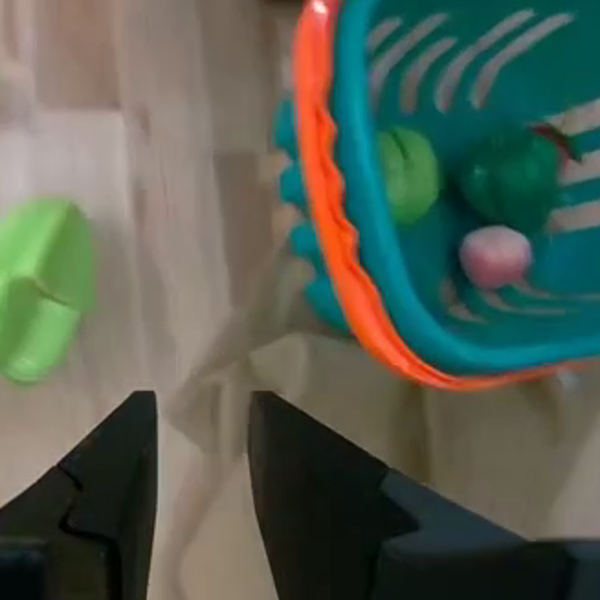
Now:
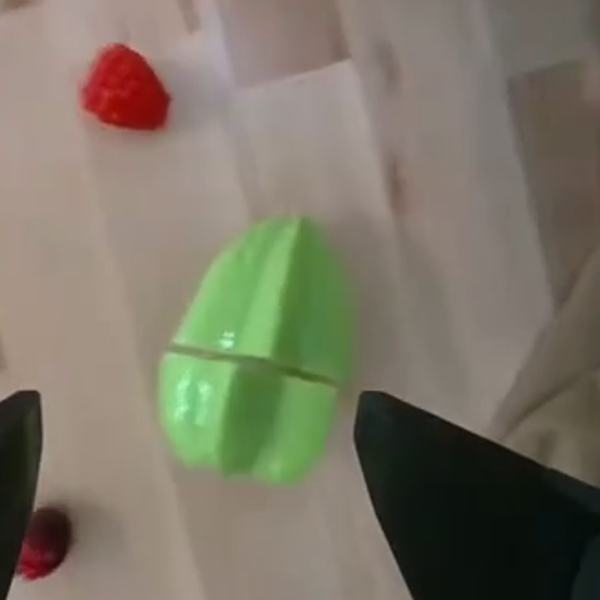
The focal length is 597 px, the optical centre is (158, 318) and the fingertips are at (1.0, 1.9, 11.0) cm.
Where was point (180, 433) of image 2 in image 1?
out of view
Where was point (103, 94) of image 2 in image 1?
out of view
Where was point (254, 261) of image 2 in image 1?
[33, 218]
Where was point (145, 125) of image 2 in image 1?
out of view
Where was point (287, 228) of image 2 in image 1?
[60, 203]
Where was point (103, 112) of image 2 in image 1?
out of view
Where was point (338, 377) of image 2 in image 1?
[80, 307]
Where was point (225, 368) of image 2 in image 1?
out of view
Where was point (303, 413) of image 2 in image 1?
[51, 328]
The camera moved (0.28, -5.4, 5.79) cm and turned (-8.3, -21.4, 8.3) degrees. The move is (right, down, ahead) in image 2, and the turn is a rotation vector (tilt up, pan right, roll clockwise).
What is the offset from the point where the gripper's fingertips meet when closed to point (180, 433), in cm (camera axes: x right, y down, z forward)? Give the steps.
Match in image 1: out of view, so can't triangulate
Depth by eye ≈ 16.5 cm
Right of the camera = (x − centre x) × depth / focal length = (180 − 158) × 16.5 / 597 = 0.6 cm
Down from the camera = (y − centre y) × depth / focal length = (433 − 318) × 16.5 / 597 = 3.2 cm
From the fingertips = (right, down, depth) − fingertips = (0.6, 3.2, 16.5) − (1.0, 1.9, 11.0) = (-0.4, 1.3, 5.5) cm
Between the fingers? no
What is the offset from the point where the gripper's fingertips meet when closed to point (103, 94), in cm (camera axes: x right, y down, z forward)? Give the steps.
Match in image 1: out of view, so can't triangulate
Depth by eye ≈ 17.5 cm
Right of the camera = (x − centre x) × depth / focal length = (103 − 158) × 17.5 / 597 = -1.6 cm
Down from the camera = (y − centre y) × depth / focal length = (94 − 318) × 17.5 / 597 = -6.6 cm
From the fingertips = (right, down, depth) − fingertips = (-1.6, -6.6, 17.5) − (1.0, 1.9, 11.0) = (-2.6, -8.5, 6.5) cm
Between the fingers? no
